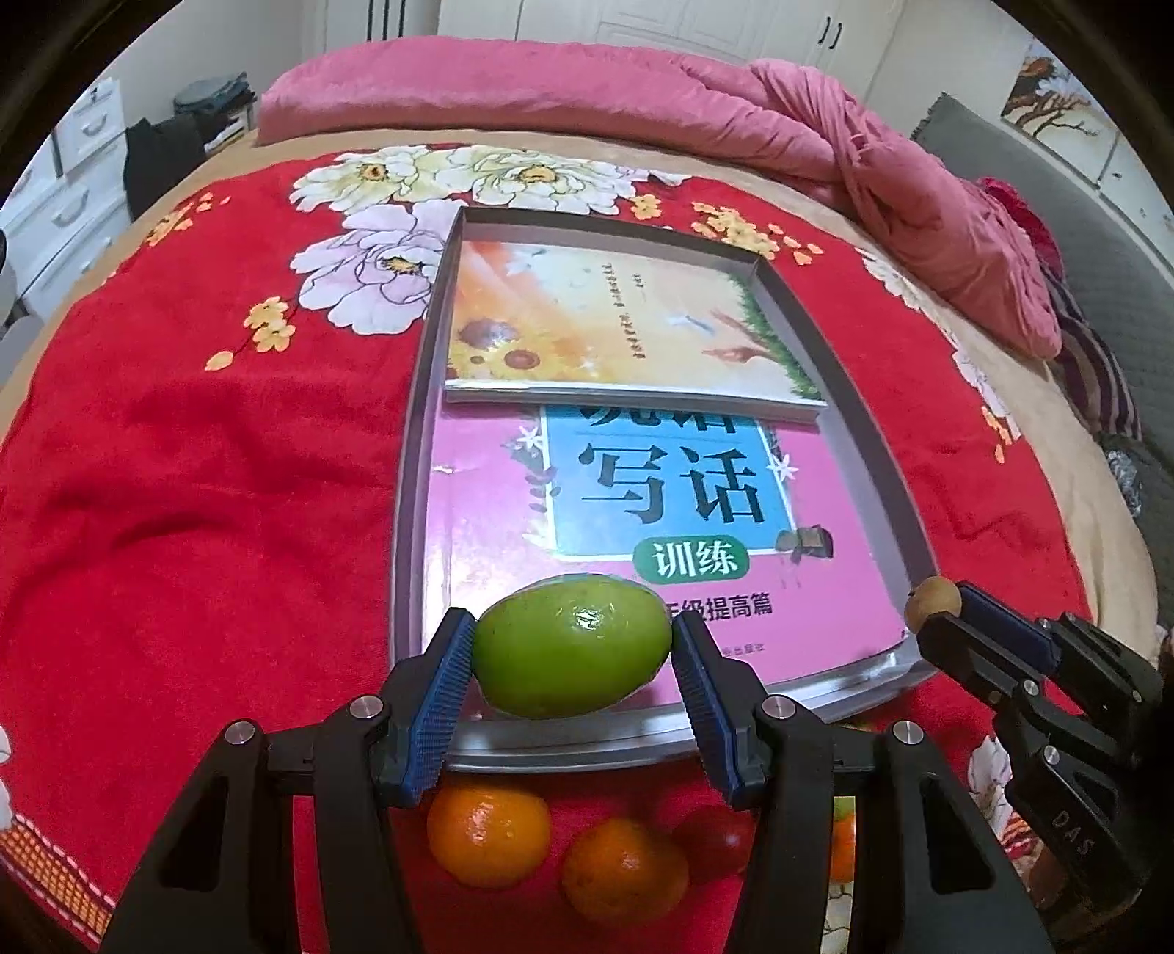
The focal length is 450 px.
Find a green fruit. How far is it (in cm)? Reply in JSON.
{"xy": [560, 647], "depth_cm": 10.1}
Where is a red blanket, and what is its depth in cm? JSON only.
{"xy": [202, 455], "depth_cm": 15.3}
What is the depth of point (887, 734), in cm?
6.3
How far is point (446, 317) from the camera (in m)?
0.201
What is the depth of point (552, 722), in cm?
13.7
